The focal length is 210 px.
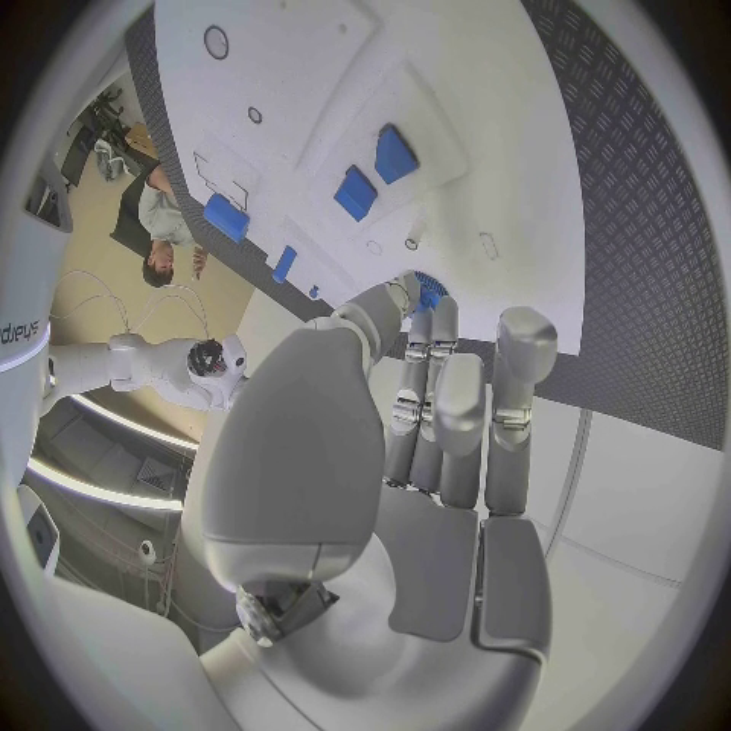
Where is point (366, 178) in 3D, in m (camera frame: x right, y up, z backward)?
(-0.002, 0.094, -0.110)

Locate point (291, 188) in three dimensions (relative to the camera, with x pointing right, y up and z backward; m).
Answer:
(-0.070, 0.129, -0.154)

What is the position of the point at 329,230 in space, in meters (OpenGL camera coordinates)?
(-0.039, 0.108, -0.188)

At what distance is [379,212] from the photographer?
0.131m

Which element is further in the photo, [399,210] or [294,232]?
[294,232]

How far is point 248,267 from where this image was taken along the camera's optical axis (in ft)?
1.511

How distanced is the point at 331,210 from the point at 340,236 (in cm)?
3.4

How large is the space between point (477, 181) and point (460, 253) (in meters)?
0.052

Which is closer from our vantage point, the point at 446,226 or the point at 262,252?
the point at 446,226

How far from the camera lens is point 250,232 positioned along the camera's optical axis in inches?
10.53

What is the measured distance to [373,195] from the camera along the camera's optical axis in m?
0.116

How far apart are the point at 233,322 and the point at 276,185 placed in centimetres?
189.7

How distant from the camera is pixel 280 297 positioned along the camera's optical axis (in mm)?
572

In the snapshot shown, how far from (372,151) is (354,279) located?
16.0cm

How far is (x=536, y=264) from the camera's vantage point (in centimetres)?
10.6

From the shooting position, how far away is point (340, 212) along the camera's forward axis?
0.497 ft

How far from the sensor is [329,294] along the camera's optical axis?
311 millimetres

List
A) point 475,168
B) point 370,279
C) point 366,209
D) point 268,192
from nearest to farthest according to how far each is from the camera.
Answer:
point 475,168, point 366,209, point 268,192, point 370,279

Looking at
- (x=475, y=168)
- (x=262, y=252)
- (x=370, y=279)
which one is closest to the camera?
(x=475, y=168)

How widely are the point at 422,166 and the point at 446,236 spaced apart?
51 millimetres

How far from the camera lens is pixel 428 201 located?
11.5 cm

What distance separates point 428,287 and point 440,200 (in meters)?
0.066

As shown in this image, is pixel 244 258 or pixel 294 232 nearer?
pixel 294 232
